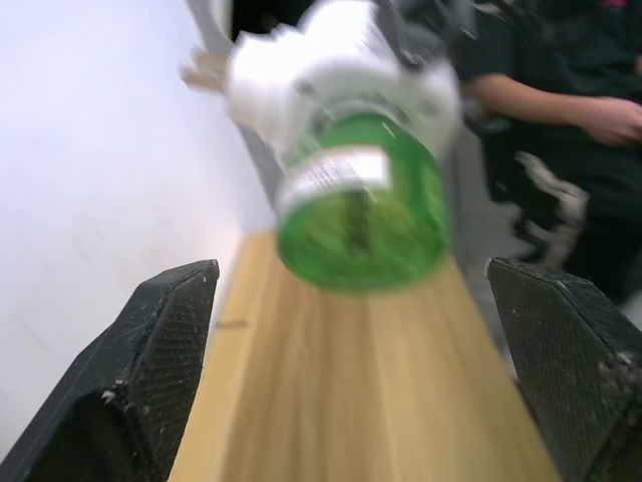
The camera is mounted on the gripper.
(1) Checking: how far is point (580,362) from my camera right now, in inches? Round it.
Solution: 3 in
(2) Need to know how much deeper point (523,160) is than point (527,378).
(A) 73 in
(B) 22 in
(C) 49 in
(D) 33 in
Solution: D
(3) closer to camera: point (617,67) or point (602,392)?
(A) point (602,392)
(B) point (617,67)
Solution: A
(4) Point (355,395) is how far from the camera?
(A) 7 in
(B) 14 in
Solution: B
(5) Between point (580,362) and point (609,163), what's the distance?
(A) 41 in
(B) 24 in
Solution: A
